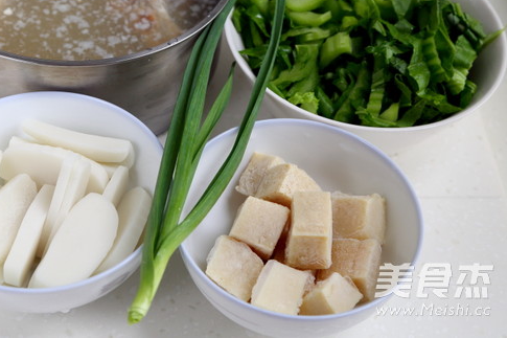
the frozen tofu cube at <309, 230> breadth (inches): 0.7
range the bowl of chopped greens at <371, 41> to the frozen tofu cube at <309, 230> (inches): 5.6
lens-to-frozen tofu cube at <309, 230> distance (inches): 20.2
the green onion at <198, 134> distance from viewpoint (inches): 21.3
estimated depth of the bowl of chopped greens at <371, 41> (inches): 24.2
